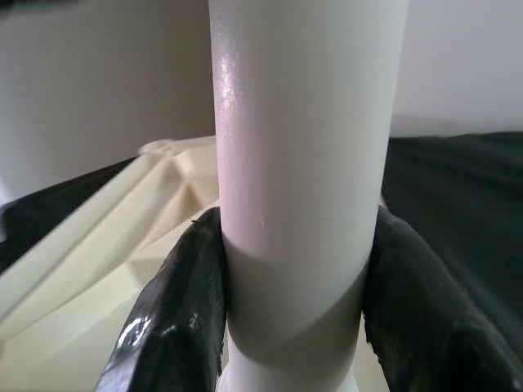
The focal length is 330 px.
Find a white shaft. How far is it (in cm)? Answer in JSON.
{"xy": [306, 69], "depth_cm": 5.7}
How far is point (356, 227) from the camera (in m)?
0.067
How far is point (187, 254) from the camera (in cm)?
6.9
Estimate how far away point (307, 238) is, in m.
0.065
